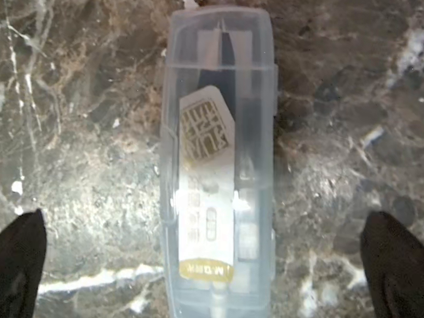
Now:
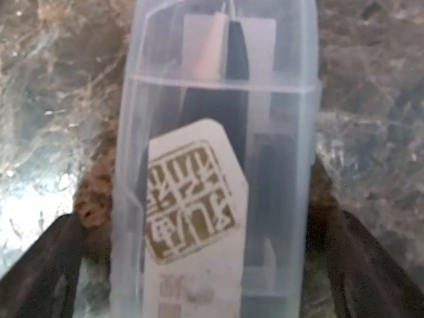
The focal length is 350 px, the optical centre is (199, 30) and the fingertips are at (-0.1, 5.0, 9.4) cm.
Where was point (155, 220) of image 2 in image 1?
[184, 143]
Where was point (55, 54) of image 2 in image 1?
[117, 46]
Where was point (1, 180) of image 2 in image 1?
[79, 119]
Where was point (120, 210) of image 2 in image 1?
[164, 139]
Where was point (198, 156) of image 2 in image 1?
[206, 106]
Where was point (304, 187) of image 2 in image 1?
[270, 127]
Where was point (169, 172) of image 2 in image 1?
[191, 116]
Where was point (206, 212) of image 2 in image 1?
[212, 138]
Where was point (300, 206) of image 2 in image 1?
[268, 137]
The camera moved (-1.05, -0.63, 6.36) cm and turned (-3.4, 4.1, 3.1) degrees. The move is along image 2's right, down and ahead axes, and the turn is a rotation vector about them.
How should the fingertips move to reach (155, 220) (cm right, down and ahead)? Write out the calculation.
Same point in image 1: (184, 143)
Lens distortion: small
Without the rotation = (184, 143) rotated by (3.4, -4.1, -3.1) degrees = (165, 122)
Disparity in y = 122 - 220 = -98 px
Pixels from centre = 122 - 30 = 92 px
Depth = (focal length * move down - pixels from centre * move ahead) / disparity = (350 * (-0.63) - 92 * 6.36) / (-98) = (-220.5 - 585.12) / (-98) = -805.62 / (-98) = 8.2 cm
Right of the camera ≈ -1.0 cm
Down from the camera ≈ 4.2 cm
Offset = (right, down, depth) - fingertips = (-1.0, 4.2, 8.2) - (-0.1, 5.0, 9.4) = (-0.9, -0.8, -1.2) cm
Between the fingers? maybe
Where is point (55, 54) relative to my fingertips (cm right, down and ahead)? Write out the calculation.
Same point in image 1: (117, 46)
Lens distortion: small
Without the rotation = (117, 46) rotated by (3.4, -4.1, -3.1) degrees = (91, 31)
Disparity in x = 91 - 55 = 36 px
Pixels from centre = 91 - 199 = -108 px
Depth = (focal length * move right - pixels from centre * move ahead) / disparity = (350 * (-1.05) - (-108) * 6.36) / 36 = (-367.5 - (-686.88)) / 36 = 319.38 / 36 = 8.9 cm
Right of the camera = (x - centre x) * depth / focal length = (55 - 199) * 8.9 / 350 = -3.7 cm
Down from the camera = (y - centre y) * depth / focal length = (54 - 30) * 8.9 / 350 = 0.6 cm
Offset = (right, down, depth) - fingertips = (-3.7, 0.6, 8.9) - (-0.1, 5.0, 9.4) = (-3.6, -4.4, -0.5) cm
Between the fingers? no
